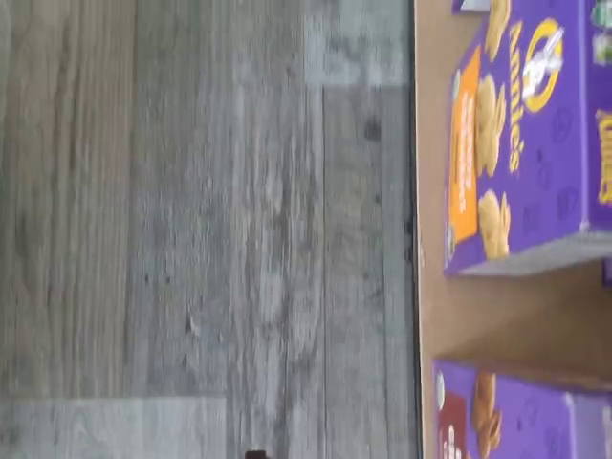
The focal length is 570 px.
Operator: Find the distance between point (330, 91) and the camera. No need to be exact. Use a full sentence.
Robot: The distance between the lens and point (330, 91) is 48 cm.
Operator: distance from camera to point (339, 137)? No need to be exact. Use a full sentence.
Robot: Point (339, 137) sits 47 cm from the camera.
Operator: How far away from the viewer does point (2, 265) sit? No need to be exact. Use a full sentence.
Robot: The distance between the lens and point (2, 265) is 46 cm.
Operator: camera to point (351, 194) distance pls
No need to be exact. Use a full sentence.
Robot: Looking through the camera, point (351, 194) is about 47 cm away.
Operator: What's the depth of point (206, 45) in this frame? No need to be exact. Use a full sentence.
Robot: The image puts point (206, 45) at a depth of 48 cm.
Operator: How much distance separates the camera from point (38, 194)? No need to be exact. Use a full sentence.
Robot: Along the camera's viewing axis, point (38, 194) is 47 cm out.
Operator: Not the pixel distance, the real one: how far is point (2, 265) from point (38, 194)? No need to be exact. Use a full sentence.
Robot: The segment joining point (2, 265) and point (38, 194) has a length of 6 cm.
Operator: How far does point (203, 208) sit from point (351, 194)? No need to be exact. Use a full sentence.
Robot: The real-world distance between point (351, 194) and point (203, 208) is approximately 12 cm.
